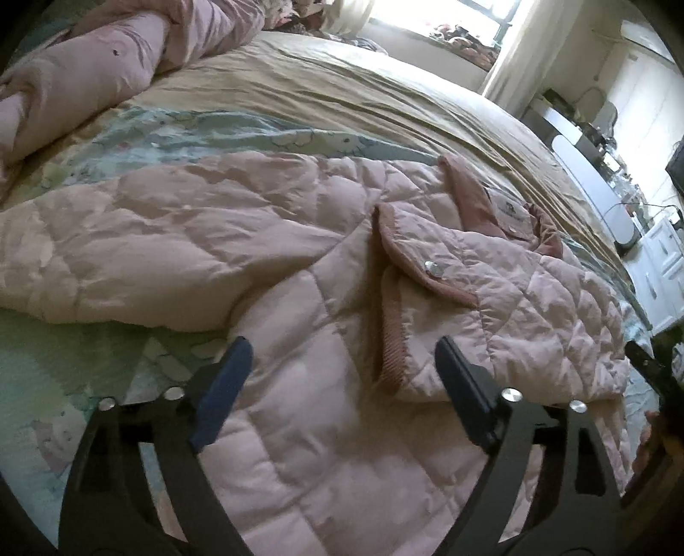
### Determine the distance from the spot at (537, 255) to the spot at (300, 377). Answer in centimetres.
26.1

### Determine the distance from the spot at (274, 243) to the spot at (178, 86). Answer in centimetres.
52.8

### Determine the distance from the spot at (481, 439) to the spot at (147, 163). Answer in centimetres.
38.6

